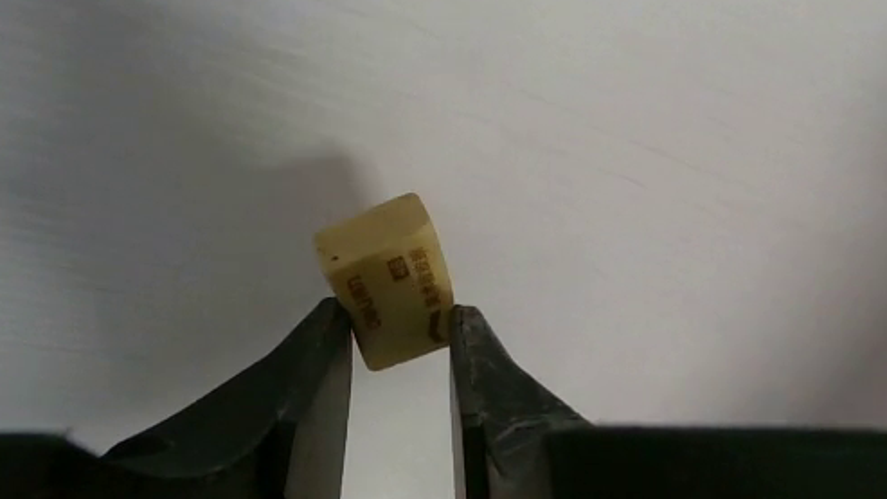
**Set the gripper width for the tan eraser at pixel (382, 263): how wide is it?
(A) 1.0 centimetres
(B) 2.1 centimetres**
B

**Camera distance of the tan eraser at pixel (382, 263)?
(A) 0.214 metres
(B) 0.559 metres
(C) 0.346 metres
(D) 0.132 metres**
D

